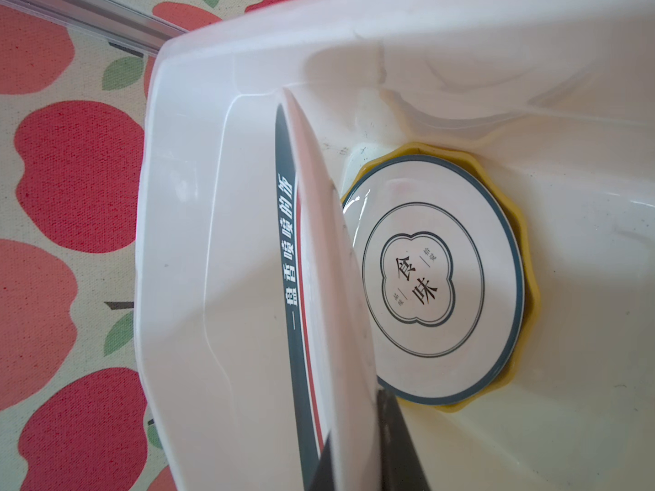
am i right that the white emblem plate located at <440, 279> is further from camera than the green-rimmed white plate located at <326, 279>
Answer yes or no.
Yes.
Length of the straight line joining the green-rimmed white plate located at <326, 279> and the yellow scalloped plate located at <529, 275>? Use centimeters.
Somewhere around 15.8 cm.
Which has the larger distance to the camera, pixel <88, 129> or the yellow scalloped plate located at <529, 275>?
The farther one is pixel <88, 129>.
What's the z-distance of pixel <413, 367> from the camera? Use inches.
Estimated at 9.6 in.
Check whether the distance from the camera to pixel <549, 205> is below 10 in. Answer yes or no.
Yes.
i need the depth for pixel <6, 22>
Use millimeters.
Estimated at 390 mm.
